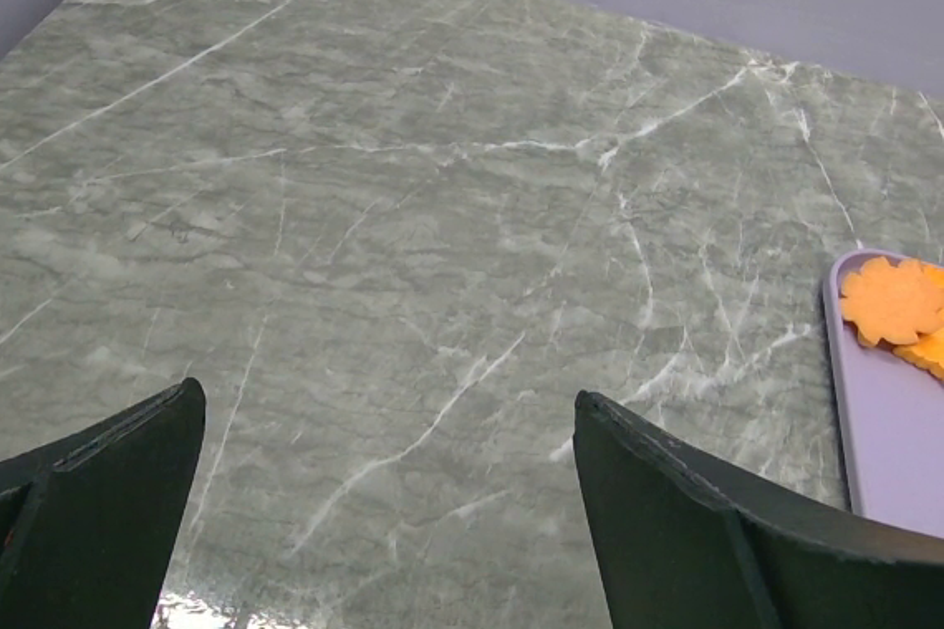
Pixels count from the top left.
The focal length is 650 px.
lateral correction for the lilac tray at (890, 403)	right
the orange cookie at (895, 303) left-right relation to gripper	right
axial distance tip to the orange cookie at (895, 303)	11.6 centimetres
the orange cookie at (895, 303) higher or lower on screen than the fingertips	higher
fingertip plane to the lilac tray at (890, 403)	7.4 centimetres
